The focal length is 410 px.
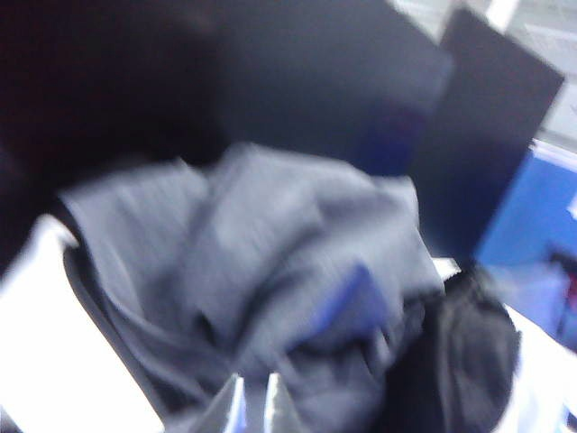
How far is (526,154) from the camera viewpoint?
0.79 meters

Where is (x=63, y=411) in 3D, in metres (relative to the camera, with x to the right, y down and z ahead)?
(-0.121, 0.101, 0.213)

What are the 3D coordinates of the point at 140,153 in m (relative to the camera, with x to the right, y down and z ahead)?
(-0.135, -0.055, 0.356)

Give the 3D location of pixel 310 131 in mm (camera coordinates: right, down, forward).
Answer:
(16, -98, 465)

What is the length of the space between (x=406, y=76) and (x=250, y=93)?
223mm

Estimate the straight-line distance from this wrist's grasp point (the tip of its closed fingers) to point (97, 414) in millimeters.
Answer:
166

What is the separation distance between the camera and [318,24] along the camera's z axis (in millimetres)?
406

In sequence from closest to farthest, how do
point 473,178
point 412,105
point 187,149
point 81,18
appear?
1. point 81,18
2. point 187,149
3. point 412,105
4. point 473,178

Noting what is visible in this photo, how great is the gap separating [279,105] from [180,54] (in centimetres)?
11.7

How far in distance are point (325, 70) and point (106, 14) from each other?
0.719ft

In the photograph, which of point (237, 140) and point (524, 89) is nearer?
point (237, 140)

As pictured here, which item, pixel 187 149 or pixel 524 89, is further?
pixel 524 89

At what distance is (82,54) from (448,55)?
44.1 cm

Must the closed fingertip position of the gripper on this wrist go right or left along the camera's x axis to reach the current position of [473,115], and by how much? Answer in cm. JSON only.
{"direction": "right", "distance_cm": 28.3}

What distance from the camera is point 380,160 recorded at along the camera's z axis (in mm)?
560

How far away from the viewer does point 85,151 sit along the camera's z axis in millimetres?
326

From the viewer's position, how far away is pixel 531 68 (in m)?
0.66

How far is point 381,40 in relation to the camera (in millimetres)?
464

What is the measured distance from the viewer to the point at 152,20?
1.026ft

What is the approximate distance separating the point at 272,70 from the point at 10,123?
0.22 meters

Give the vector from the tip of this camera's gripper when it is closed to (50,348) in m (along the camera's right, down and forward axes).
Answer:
(-0.126, 0.034, 0.132)

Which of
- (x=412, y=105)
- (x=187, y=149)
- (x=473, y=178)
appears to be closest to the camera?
(x=187, y=149)

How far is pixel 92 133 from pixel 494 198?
0.73m

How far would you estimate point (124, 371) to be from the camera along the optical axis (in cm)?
23.2

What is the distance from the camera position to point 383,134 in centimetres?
54.0

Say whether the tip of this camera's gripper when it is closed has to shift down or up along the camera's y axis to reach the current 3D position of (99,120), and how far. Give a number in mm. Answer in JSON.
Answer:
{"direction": "up", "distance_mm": 114}
